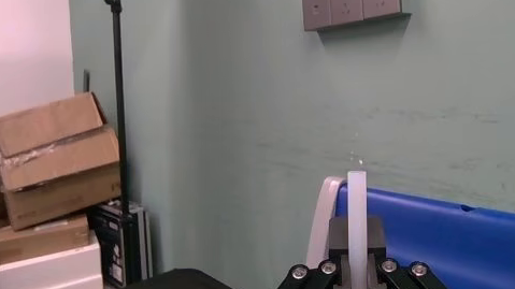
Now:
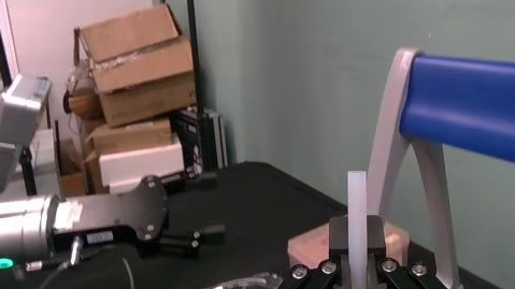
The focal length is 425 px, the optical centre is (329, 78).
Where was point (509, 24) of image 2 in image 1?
[425, 128]
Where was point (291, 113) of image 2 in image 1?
[223, 208]
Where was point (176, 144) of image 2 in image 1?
[94, 244]
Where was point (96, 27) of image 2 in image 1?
[8, 119]
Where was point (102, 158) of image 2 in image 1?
[1, 268]
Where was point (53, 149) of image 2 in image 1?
out of view
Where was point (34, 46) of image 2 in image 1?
out of view
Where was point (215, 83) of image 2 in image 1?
[141, 174]
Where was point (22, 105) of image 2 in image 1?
out of view
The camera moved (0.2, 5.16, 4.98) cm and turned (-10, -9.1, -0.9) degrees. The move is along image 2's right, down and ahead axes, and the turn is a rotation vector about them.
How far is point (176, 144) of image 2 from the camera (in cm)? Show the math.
Match in image 1: (94, 244)
Lens distortion: small
Without the rotation = (94, 244) rotated by (10, 9.1, 0.9) degrees = (183, 152)
Shift in y = 152 − 144 = 8 px, too small to triangulate
Depth by eye ≈ 173.4 cm
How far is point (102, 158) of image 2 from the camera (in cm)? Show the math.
Match in image 1: (1, 268)
Lens distortion: small
Without the rotation = (1, 268) rotated by (10, 9.1, 0.9) degrees = (110, 167)
Shift in y = 167 − 158 = 9 px, too small to triangulate
Depth by eye ≈ 159.3 cm
